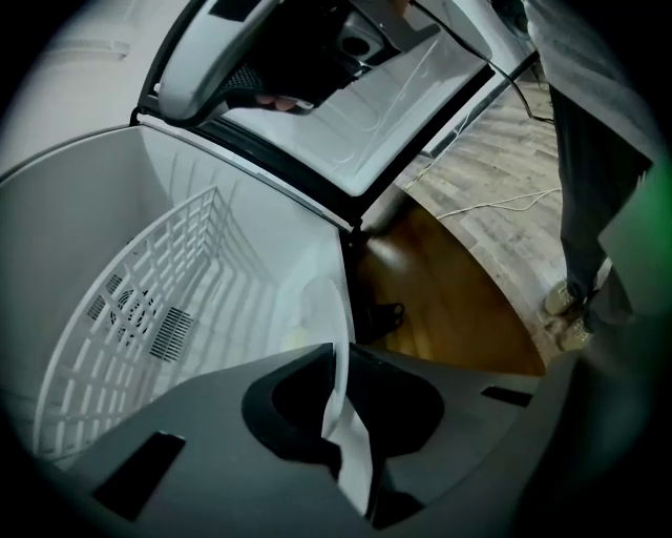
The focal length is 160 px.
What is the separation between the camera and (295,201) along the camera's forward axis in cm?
24.6

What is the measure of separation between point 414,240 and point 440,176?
1355 mm

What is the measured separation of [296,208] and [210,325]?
250mm

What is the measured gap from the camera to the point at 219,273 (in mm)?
290

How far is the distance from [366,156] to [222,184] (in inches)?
8.90

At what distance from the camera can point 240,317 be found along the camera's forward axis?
26.8 centimetres

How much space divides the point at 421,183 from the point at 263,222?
1458mm

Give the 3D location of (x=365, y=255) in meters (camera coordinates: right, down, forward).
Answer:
(0.048, -0.018, 0.250)

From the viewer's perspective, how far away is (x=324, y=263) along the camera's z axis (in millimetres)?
235

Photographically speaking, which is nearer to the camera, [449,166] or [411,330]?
[411,330]

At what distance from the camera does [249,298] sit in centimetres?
30.2

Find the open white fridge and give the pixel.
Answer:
[188, 188]

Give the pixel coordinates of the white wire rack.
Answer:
(138, 315)

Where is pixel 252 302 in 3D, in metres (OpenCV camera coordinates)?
(-0.172, 0.072, 0.302)

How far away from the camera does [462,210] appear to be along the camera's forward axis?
0.84 m

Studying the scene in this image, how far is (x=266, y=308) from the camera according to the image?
1.024ft

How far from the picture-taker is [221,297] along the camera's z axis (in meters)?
0.26

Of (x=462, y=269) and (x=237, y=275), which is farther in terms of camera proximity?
(x=237, y=275)

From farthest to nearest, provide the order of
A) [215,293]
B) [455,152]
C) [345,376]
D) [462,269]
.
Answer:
[455,152] > [215,293] > [462,269] > [345,376]
